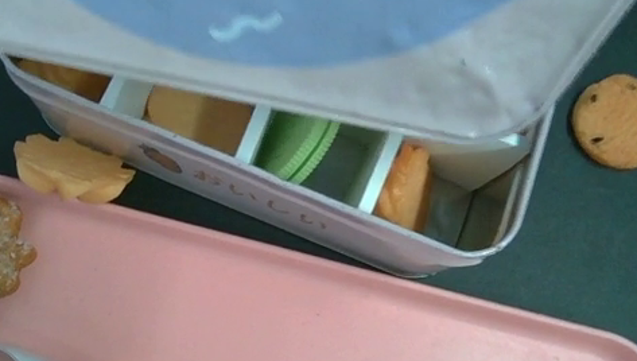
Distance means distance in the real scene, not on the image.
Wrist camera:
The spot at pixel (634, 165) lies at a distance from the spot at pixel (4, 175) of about 0.258 metres.
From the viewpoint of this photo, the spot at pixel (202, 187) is 0.224 metres away.
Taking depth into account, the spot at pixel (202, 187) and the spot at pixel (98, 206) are 0.041 metres apart.
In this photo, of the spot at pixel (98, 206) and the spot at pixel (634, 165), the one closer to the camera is the spot at pixel (98, 206).
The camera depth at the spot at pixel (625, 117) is 0.267 metres.
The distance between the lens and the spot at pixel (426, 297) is 0.231 metres.
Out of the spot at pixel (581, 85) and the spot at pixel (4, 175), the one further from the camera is the spot at pixel (581, 85).
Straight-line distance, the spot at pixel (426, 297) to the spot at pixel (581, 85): 0.122 metres.
